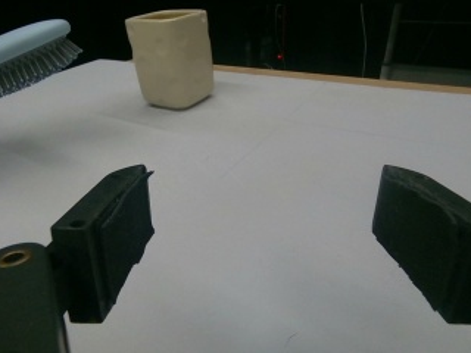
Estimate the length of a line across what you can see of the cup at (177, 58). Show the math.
Actual size ~ 9.5 cm
Opposite edges: (134, 64), (210, 55)
Size in the image = sqrt((210 - 134)**2 + (64 - 55)**2) = 77 px
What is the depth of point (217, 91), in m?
0.46
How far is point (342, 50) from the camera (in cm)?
156.0
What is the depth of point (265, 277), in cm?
18.3
